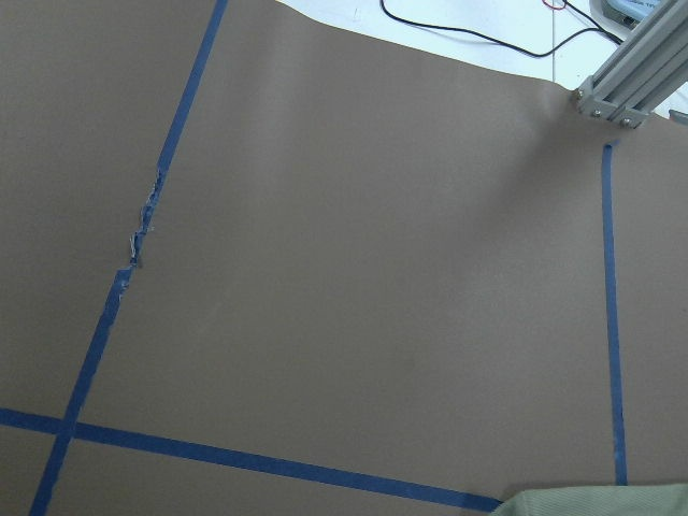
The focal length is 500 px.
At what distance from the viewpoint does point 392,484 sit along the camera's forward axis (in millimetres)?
349

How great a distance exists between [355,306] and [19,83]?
0.330m

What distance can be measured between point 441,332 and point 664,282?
22.6cm

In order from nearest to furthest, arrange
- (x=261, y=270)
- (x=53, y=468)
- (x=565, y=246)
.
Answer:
(x=53, y=468) → (x=261, y=270) → (x=565, y=246)

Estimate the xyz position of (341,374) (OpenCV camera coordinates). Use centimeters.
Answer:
(-0.2, 8.4, 37.0)

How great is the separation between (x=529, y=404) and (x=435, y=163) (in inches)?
8.64

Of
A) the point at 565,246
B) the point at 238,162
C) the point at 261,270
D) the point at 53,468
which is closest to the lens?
the point at 53,468

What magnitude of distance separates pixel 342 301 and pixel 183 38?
283mm

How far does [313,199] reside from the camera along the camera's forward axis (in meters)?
0.419

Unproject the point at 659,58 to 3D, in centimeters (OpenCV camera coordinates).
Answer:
(27.4, -17.6, 43.3)

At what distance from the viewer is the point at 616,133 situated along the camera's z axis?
0.509 m

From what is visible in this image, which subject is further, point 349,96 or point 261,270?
point 349,96

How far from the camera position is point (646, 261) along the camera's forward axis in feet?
1.505

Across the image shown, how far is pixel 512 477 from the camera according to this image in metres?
0.365

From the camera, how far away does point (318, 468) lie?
0.344 meters

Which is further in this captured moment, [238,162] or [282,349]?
[238,162]

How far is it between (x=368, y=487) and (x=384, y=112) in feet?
1.047

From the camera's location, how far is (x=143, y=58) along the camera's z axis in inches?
17.27

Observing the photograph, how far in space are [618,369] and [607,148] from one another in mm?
223

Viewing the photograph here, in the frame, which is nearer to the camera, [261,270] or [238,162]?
[261,270]

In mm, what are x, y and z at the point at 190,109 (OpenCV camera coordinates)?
(-132, -130, 429)

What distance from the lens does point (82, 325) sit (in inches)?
13.78

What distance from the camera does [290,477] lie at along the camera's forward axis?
1.111 feet
